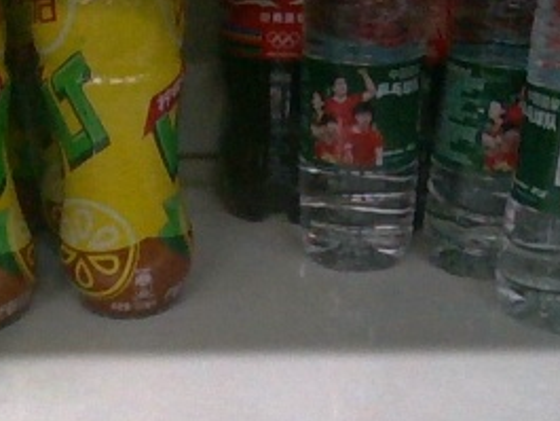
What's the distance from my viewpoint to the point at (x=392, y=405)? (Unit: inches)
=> ~14 inches.
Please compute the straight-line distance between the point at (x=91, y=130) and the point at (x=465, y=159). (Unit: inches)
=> ~8 inches.
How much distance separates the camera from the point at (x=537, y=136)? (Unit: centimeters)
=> ~40 centimeters.
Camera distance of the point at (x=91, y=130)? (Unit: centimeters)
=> ~39 centimeters.
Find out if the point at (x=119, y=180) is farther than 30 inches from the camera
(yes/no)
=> No.
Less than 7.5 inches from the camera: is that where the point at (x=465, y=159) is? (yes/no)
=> No.
